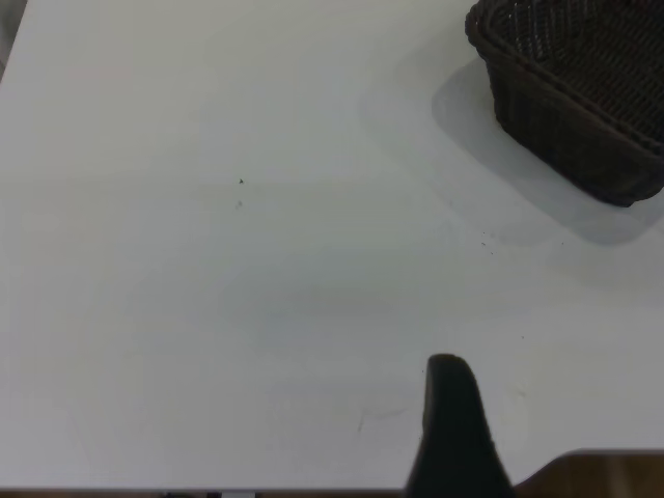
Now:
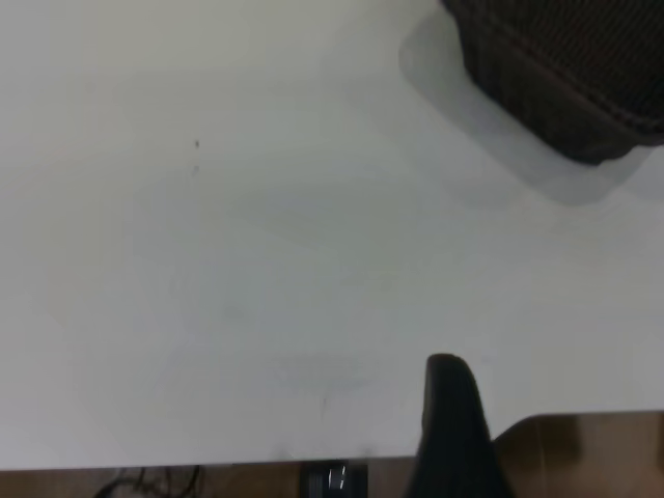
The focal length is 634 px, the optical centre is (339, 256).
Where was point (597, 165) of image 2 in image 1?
[629, 206]
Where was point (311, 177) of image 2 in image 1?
[346, 213]
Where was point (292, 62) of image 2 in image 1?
[331, 111]
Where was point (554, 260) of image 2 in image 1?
[590, 296]
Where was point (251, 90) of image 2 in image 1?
[292, 134]
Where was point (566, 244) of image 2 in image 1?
[602, 280]
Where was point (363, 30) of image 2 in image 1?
[399, 84]
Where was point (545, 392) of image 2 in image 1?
[584, 427]
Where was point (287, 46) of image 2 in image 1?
[327, 97]
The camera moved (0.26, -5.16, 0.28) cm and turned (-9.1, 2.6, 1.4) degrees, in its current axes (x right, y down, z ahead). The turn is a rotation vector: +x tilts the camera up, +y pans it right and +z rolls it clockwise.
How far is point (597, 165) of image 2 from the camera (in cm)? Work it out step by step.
In image 1: (629, 206)
Lens distortion: small
With the camera's turn undone = (629, 206) rotated by (9.1, -2.6, -1.4) degrees = (599, 98)
Parallax in y = 98 - 165 = -67 px
Pixels from centre = 98 - 256 = -158 px
Depth = (focal length × move down - pixels from centre × move ahead) / parallax = (634 × (-5.16) - (-158) × 0.28) / (-67) = (-3271.44 - (-44.24)) / (-67) = -3227.2 / (-67) = 48.2 cm
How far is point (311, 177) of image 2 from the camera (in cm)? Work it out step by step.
In image 1: (346, 213)
Lens distortion: small
With the camera's turn undone = (346, 213) rotated by (9.1, -2.6, -1.4) degrees = (315, 110)
Parallax in y = 110 - 177 = -67 px
Pixels from centre = 110 - 256 = -146 px
Depth = (focal length × move down - pixels from centre × move ahead) / parallax = (634 × (-5.16) - (-146) × 0.28) / (-67) = (-3271.44 - (-40.88)) / (-67) = -3230.56 / (-67) = 48.2 cm
